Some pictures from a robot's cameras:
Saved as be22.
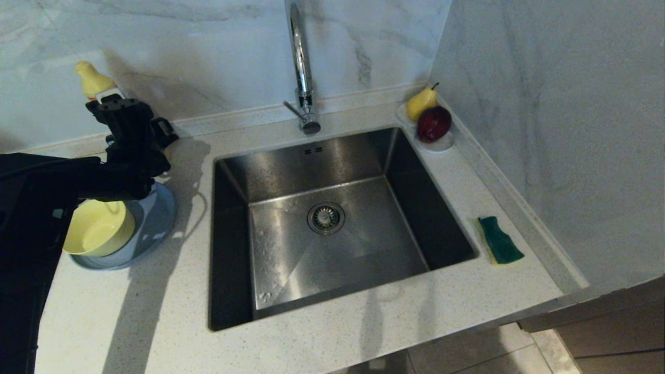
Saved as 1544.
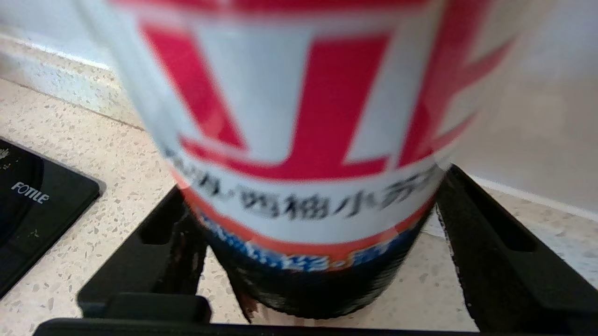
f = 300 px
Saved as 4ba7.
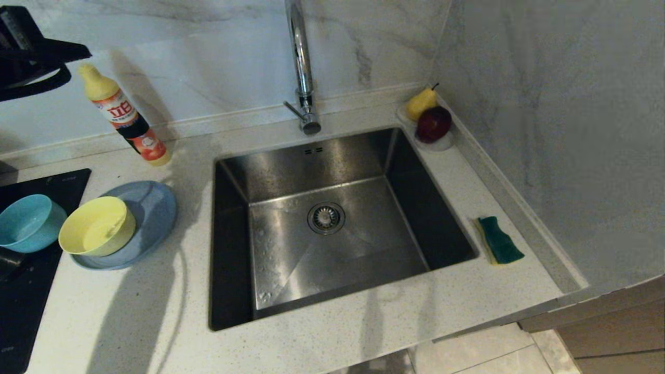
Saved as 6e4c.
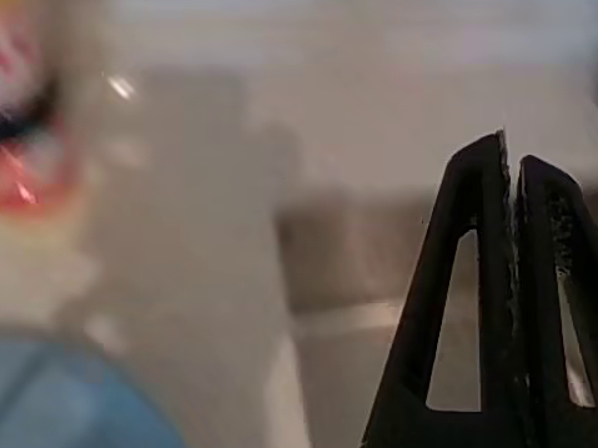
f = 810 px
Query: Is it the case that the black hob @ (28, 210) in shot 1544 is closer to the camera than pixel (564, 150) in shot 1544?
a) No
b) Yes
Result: a
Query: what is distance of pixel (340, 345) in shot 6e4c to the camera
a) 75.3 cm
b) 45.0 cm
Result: b
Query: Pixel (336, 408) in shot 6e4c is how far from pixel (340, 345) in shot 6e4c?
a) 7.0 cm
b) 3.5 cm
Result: b
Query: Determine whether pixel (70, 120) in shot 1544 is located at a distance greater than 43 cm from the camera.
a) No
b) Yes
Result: a
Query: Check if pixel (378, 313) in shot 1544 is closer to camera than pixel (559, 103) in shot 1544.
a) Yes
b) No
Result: b
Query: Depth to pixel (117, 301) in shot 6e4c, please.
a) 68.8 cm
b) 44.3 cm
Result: b
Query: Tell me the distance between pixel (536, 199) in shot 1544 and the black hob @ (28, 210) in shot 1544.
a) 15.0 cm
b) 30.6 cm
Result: b
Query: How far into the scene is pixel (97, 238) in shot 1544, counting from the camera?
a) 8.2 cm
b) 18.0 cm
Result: b
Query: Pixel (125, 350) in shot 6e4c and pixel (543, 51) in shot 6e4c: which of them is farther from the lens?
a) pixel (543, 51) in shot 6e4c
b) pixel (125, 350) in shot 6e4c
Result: a
